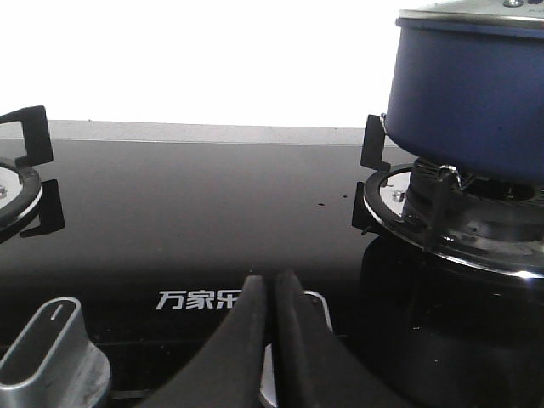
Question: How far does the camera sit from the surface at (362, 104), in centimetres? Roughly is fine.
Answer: About 57 centimeters.

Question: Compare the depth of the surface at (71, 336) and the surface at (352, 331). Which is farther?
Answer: The surface at (352, 331).

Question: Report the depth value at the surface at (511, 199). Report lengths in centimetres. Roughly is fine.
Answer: About 27 centimeters.

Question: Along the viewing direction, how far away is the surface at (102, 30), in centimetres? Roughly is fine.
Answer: About 50 centimeters.

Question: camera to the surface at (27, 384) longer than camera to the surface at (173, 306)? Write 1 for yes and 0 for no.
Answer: 0

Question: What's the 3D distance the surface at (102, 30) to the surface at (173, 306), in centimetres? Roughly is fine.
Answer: About 40 centimeters.

